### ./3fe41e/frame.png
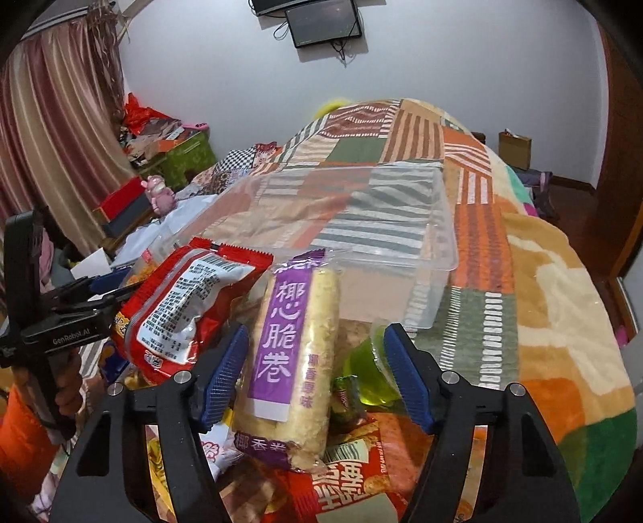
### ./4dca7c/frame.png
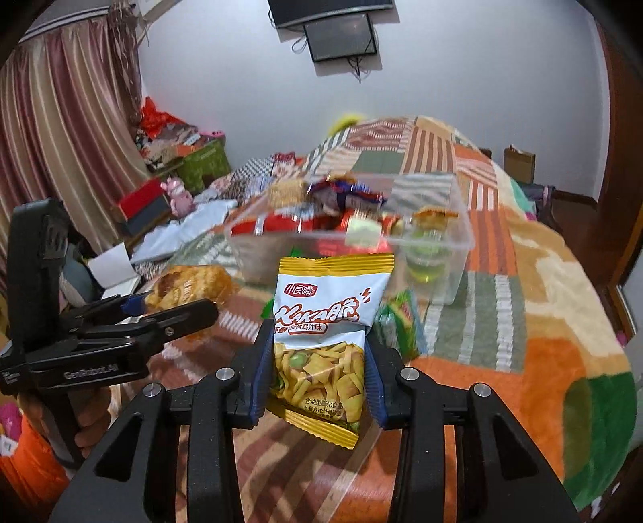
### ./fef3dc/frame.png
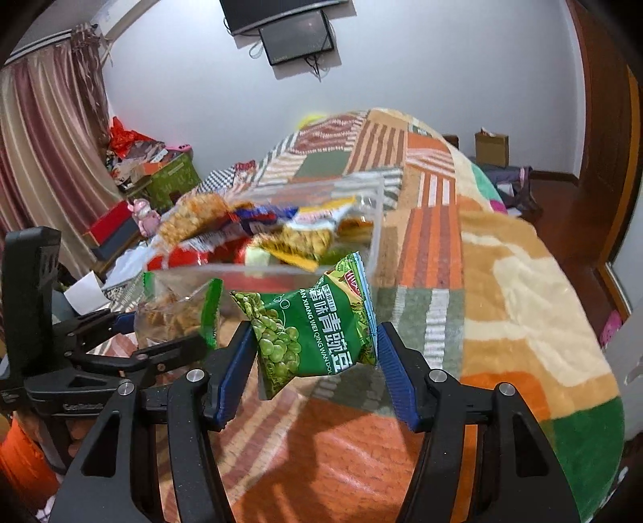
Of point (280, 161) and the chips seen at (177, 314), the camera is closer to the chips seen at (177, 314).
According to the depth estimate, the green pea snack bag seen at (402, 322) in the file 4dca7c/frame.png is 0.169 m from the camera.
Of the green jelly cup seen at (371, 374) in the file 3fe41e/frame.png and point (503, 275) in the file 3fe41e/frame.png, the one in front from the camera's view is the green jelly cup seen at (371, 374) in the file 3fe41e/frame.png.
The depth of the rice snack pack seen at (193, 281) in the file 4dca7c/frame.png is 0.161 m.
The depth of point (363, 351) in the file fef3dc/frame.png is 0.111 m.
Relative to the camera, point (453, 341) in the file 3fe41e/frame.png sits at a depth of 0.161 m.
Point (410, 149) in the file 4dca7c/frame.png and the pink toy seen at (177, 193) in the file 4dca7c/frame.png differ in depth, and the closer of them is point (410, 149) in the file 4dca7c/frame.png.
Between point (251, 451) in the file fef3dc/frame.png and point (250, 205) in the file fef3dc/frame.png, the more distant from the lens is point (250, 205) in the file fef3dc/frame.png.
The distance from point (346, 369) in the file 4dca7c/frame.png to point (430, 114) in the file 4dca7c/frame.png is 1.672 m.
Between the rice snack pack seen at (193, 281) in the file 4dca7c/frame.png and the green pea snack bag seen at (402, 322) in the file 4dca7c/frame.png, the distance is 0.152 m.
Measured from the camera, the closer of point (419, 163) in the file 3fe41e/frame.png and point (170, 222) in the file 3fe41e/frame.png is point (419, 163) in the file 3fe41e/frame.png.
